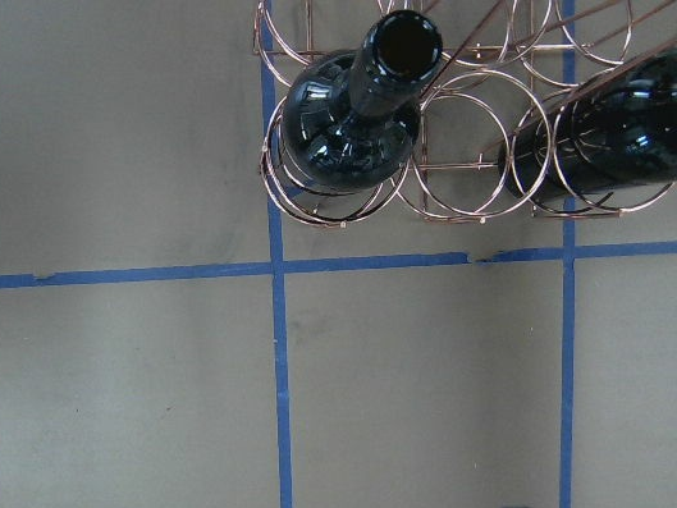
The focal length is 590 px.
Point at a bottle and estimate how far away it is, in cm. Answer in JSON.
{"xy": [351, 118], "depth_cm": 27.2}
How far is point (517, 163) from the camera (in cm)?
41.0
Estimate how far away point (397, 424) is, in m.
0.488
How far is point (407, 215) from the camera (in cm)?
46.9
